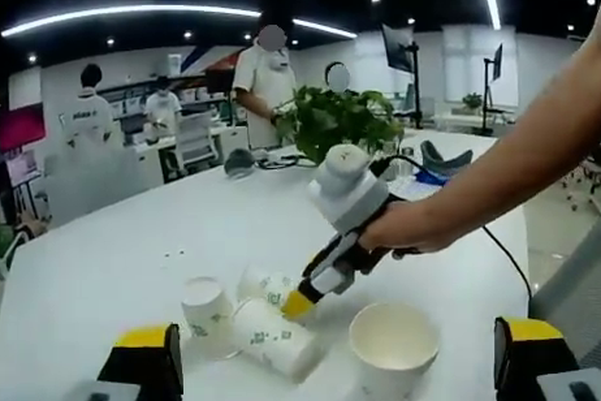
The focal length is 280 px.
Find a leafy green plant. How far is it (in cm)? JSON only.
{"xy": [321, 119], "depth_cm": 76.5}
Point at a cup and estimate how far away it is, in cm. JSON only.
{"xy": [394, 340], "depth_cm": 19.0}
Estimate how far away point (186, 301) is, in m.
0.250
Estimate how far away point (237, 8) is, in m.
3.383
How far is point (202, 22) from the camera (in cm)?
405.8
